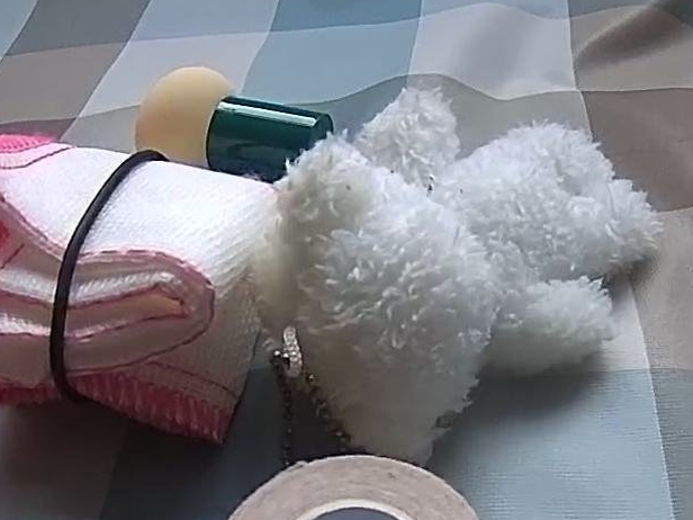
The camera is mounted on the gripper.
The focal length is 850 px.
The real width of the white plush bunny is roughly 0.069m.
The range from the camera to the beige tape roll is 0.145m.
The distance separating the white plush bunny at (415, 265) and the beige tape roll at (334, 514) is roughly 0.050m.
